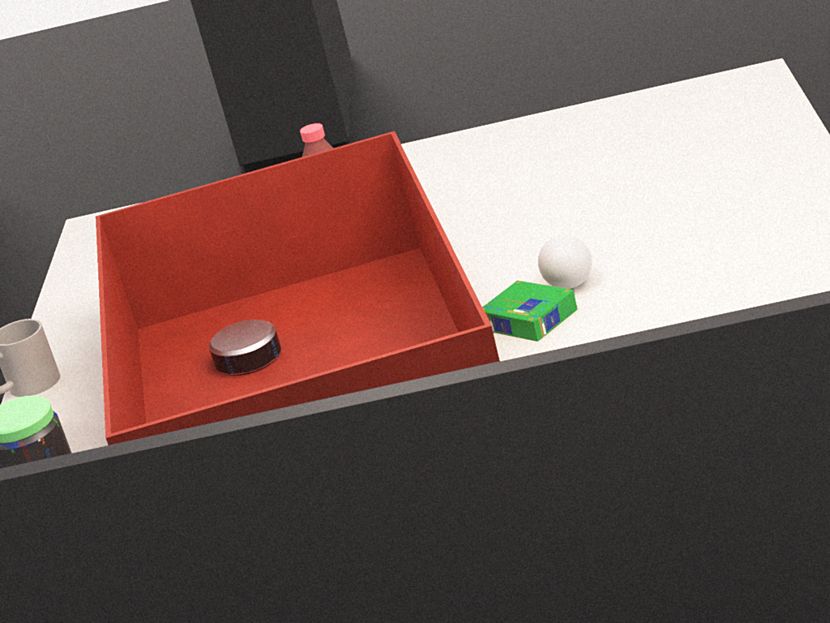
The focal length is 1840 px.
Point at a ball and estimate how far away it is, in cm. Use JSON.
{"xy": [565, 261], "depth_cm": 221.6}
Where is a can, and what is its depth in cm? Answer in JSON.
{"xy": [245, 347], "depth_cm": 223.2}
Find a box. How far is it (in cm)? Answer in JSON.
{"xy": [529, 310], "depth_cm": 217.0}
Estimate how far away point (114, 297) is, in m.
2.252
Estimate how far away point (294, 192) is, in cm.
239.0
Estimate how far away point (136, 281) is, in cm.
240.3
